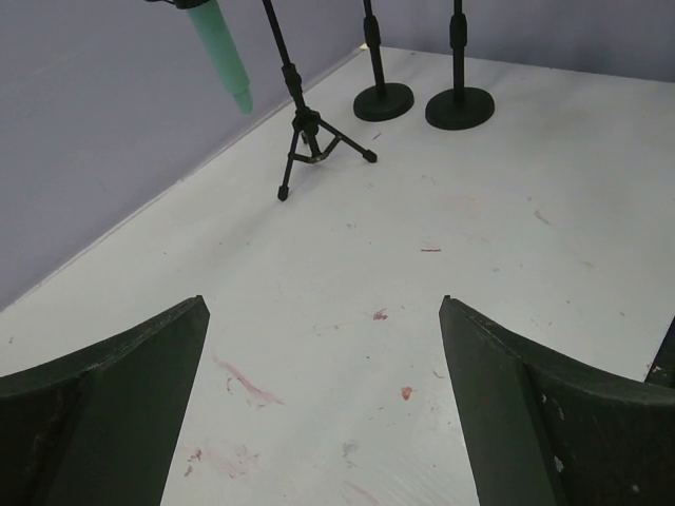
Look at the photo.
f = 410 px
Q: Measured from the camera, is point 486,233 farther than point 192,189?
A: No.
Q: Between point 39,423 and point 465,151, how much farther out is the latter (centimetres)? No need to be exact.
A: 54
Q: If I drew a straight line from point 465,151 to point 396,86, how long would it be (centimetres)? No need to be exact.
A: 22
